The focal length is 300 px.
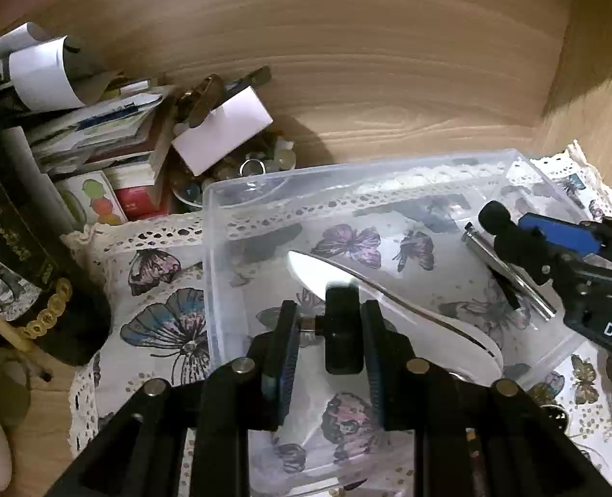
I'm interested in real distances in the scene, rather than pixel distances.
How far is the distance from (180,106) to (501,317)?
0.30 m

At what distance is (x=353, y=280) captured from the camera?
166mm

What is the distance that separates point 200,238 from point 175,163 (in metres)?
0.06

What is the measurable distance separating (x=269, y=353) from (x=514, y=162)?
253 millimetres

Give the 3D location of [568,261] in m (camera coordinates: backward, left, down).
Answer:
(-0.097, -0.121, 0.008)

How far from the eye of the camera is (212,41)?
0.20 m

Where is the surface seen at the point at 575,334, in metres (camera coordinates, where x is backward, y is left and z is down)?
(-0.159, -0.217, 0.075)

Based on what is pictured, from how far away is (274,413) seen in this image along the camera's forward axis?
0.232ft

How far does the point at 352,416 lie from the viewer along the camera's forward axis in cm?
14.5

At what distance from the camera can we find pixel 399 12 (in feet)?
0.68

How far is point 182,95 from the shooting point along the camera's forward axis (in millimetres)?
225

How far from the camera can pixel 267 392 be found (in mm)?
74

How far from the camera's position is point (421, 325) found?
5.70 inches

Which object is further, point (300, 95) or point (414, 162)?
point (300, 95)

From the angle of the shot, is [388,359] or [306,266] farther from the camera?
[306,266]

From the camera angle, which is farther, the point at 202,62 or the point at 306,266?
the point at 202,62

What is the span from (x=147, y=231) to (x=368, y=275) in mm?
165

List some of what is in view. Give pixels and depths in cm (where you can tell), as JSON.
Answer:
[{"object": "clear bin", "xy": [209, 261]}, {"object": "small black adapter", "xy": [343, 331], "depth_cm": 11.3}]
